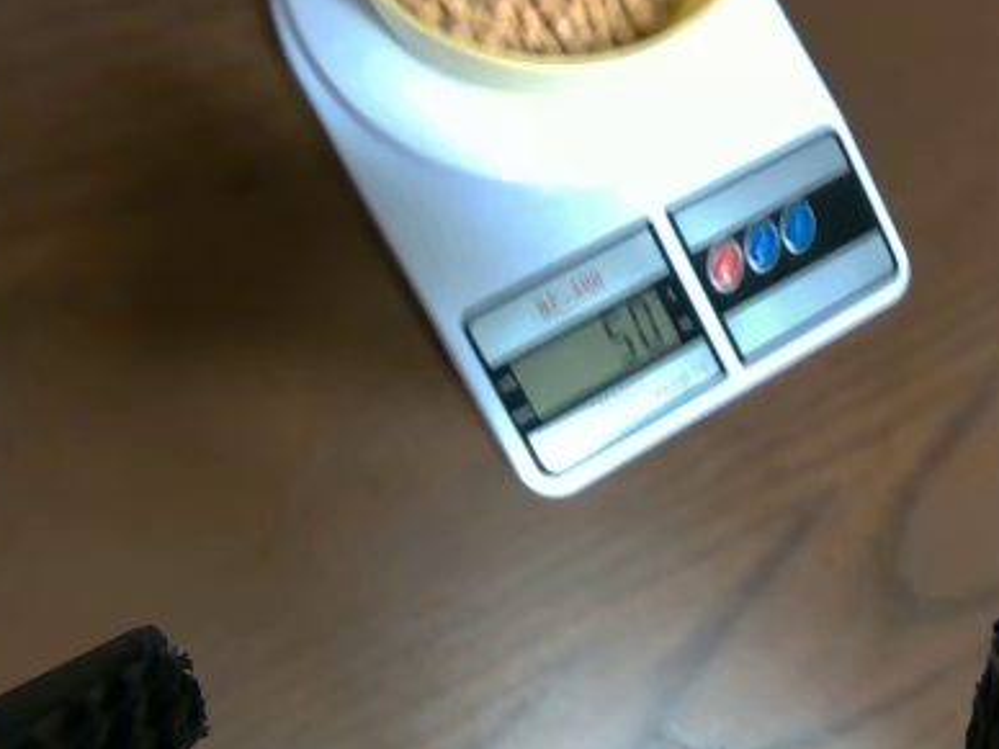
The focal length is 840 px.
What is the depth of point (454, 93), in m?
0.232
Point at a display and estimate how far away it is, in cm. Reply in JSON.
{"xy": [626, 335], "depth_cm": 25.7}
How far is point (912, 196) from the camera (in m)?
0.304
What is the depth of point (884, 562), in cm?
28.6
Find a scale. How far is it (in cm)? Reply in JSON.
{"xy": [632, 220], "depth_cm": 25.7}
